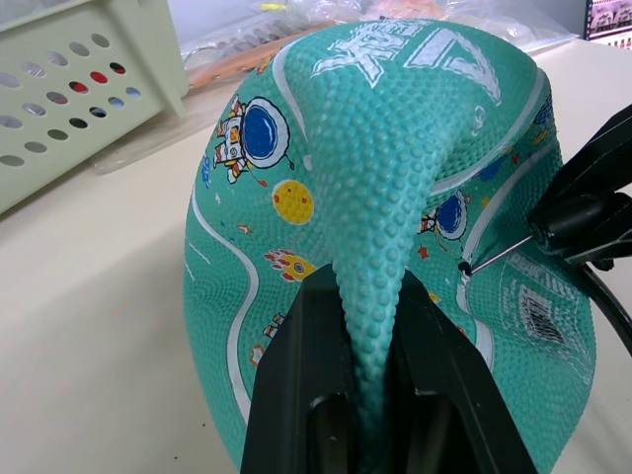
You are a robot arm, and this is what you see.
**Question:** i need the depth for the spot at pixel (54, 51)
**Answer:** About 10.2 in.

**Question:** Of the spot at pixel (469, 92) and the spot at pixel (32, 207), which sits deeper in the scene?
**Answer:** The spot at pixel (32, 207).

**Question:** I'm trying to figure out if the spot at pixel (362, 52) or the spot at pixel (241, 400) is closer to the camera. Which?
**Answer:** The spot at pixel (362, 52).

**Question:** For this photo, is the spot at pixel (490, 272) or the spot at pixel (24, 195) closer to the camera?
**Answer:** The spot at pixel (490, 272).

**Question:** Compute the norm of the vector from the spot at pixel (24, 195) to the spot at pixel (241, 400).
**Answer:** About 9.9 in.

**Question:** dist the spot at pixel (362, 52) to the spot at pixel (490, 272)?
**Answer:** About 4.0 in.

